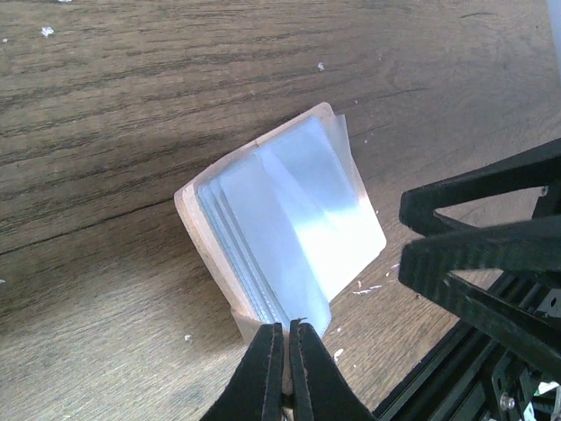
For this photo, is the spot at pixel (162, 234) or the spot at pixel (361, 278) closer to the camera? Return JSON.
Answer: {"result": "spot at pixel (162, 234)"}
closer one? the spot at pixel (424, 157) / the spot at pixel (355, 352)
Return JSON.
Answer: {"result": "spot at pixel (355, 352)"}
How far is the spot at pixel (383, 306) from where the picture was taken (inches)? Return JSON.
Answer: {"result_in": 9.6}
Tell me the distance from the viewpoint to the spot at pixel (348, 164). Use inches. Return JSON.
Answer: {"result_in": 8.9}
Estimate the distance between the camera and the spot at pixel (536, 326). Use inches. Return JSON.
Answer: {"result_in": 4.3}
